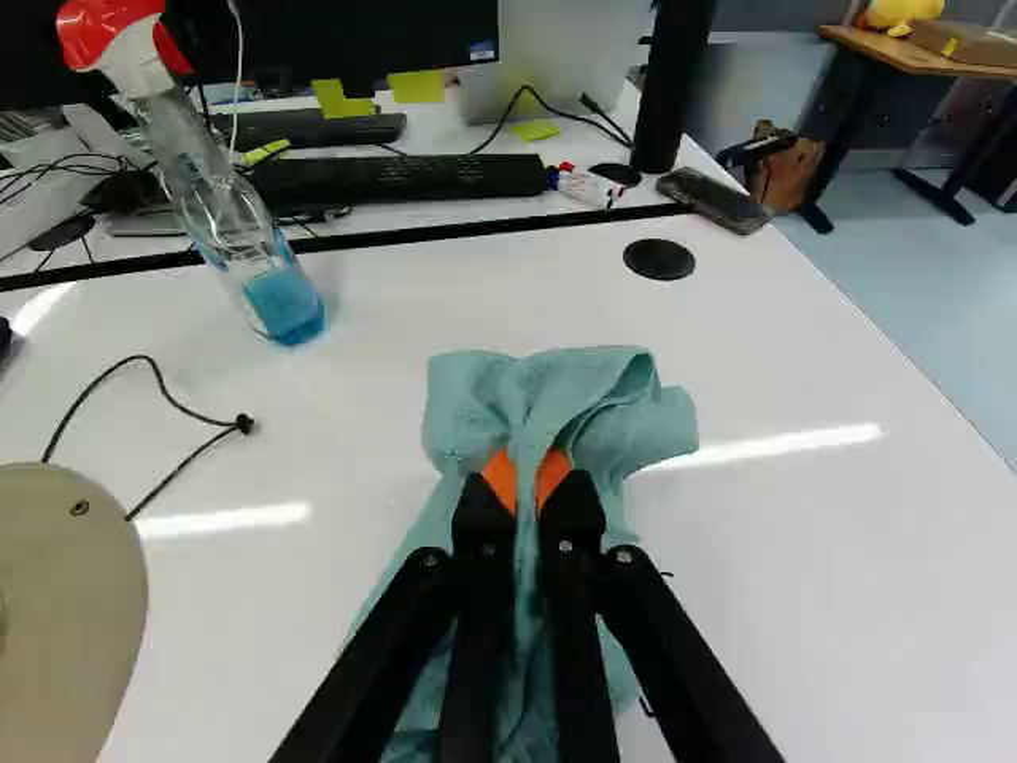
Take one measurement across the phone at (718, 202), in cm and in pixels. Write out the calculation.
Physical size ≈ 16.4 cm
Endpoints: (666, 176), (764, 225)
Apparent size = √((764 - 666)² + (225 - 176)²) = 110 px
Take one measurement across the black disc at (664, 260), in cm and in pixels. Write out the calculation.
Physical size ≈ 8.5 cm
Endpoints: (625, 254), (693, 265)
Apparent size = √((693 - 625)² + (265 - 254)²) = 69 px
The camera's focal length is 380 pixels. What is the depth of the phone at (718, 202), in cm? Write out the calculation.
Distance = focal length · physical size / apparent size = 380 · 16.4 / 110 = 56.7 cm
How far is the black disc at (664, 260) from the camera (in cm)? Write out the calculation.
Distance = focal length · physical size / apparent size = 380 · 8.5 / 69 = 46.8 cm
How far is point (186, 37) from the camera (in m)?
0.44
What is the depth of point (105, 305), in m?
0.44
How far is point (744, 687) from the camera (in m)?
0.23
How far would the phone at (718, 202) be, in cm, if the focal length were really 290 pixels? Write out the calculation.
Distance = focal length · physical size / apparent size = 290 · 16.4 / 110 = 43.2 cm
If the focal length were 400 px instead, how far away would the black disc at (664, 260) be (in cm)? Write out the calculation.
Distance = focal length · physical size / apparent size = 400 · 8.5 / 69 = 49.3 cm
